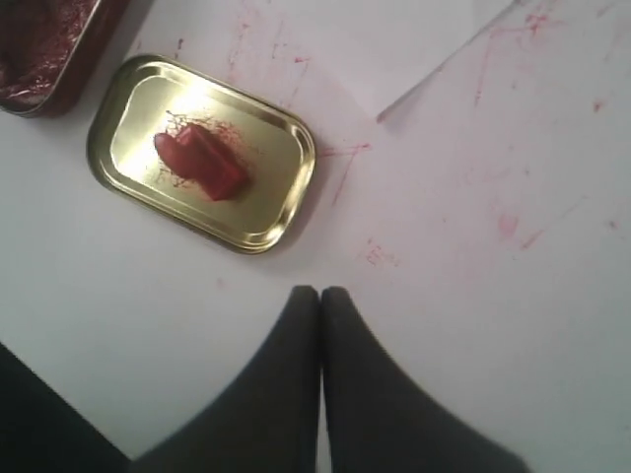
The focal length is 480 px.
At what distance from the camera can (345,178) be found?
0.275 meters

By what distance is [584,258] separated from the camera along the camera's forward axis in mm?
246

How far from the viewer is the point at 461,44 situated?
0.265 m

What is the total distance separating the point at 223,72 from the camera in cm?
29.3

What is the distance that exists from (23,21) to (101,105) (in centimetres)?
8.6

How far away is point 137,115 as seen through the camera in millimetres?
298

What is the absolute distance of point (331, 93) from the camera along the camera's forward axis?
0.281 m

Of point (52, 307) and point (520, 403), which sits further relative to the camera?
point (52, 307)

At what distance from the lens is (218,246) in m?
0.287

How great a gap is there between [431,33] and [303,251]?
14.1 cm

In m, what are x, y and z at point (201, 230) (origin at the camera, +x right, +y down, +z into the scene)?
(-0.067, 0.009, 0.288)

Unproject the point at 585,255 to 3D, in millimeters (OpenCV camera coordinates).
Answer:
(136, 20, 246)

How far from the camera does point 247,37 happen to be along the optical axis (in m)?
0.291

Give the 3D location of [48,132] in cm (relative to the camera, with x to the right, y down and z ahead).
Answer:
(-16.7, -5.2, 31.0)

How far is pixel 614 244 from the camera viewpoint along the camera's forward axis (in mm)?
244

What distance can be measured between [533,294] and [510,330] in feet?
0.073

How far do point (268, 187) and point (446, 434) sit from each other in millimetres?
225

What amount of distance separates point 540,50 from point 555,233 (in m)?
0.095

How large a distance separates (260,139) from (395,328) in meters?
0.132
